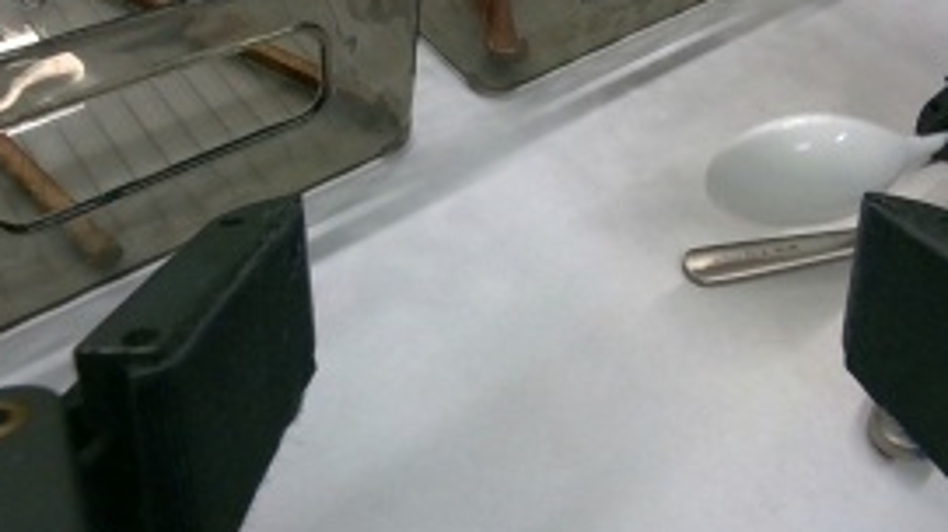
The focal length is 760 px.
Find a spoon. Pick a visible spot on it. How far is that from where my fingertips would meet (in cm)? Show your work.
Where the fingertips would meet: at (585, 236), depth: about 11.4 cm
Spoon: at (795, 169), depth: about 21.8 cm
Forward = object depth - fingertip depth = 21.8 - 11.4 = 10.4 cm
Right of the fingertips: about 6.9 cm
Down from the fingertips: about -1.2 cm
Distance = sqrt(forward^2 + right^2 + down^2) = sqrt(10.4^2 + 6.9^2 + (-1.2)^2) = 12.5 cm
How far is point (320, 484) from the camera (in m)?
0.173
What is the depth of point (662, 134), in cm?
27.3
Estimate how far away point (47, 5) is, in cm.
26.7
